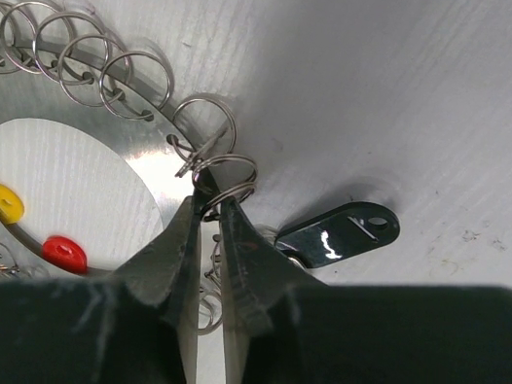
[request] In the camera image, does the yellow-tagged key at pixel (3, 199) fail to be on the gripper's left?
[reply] no
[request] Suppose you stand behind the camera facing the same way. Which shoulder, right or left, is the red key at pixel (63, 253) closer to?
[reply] left
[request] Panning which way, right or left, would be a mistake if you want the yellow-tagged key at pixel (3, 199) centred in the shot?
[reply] right
